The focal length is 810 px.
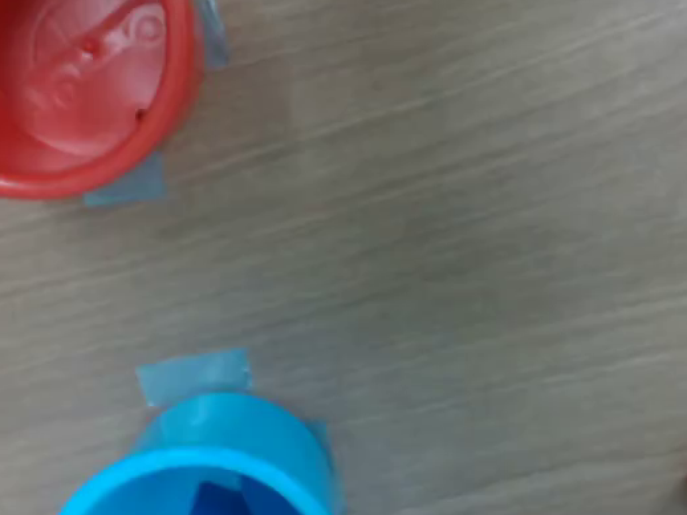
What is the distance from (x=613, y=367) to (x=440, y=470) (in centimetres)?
7.9

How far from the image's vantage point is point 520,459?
0.328 meters

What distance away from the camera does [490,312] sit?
316 mm

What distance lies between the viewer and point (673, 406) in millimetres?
323

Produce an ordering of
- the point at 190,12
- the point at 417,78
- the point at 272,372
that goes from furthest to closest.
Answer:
the point at 272,372
the point at 417,78
the point at 190,12

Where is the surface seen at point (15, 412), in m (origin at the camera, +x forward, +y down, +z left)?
(0.323, 0.062, 0.131)

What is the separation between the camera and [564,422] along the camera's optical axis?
1.065 feet

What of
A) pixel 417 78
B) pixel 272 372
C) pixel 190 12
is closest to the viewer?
pixel 190 12

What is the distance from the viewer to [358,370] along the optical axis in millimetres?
320

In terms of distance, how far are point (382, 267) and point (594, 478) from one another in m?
0.122

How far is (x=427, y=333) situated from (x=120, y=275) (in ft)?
0.400

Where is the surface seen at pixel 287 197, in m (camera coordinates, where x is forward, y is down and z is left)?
(0.307, -0.023, 0.021)

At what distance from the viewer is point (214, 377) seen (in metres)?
0.320

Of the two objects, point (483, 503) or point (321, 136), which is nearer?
point (321, 136)

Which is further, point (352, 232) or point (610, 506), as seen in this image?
point (610, 506)

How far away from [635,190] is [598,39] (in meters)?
0.057

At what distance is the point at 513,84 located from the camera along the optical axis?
30.0 centimetres

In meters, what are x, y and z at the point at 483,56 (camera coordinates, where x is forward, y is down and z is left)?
(0.298, -0.073, -0.051)

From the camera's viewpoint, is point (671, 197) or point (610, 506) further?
point (610, 506)

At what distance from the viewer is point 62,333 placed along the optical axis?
0.317 m

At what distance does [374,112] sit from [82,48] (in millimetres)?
107

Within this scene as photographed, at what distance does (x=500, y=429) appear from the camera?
32.5 centimetres
